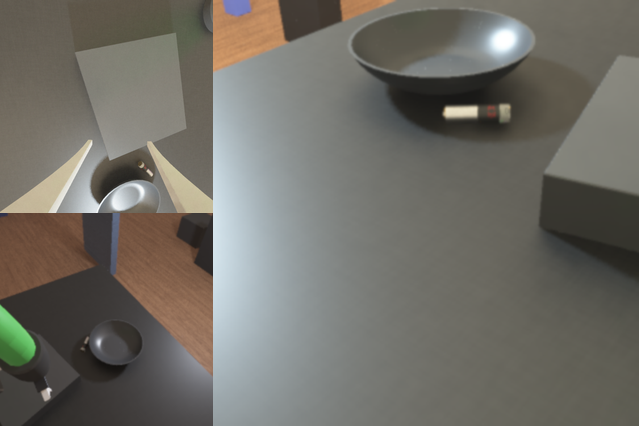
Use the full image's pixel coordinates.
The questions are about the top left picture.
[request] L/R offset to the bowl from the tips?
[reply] Looks like 2.8 centimeters to the right.
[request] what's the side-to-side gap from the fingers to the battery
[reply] From here, 6.1 centimeters to the right.
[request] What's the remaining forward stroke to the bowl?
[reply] Still 14.9 centimeters.
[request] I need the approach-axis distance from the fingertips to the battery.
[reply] Around 14.2 centimeters to go.
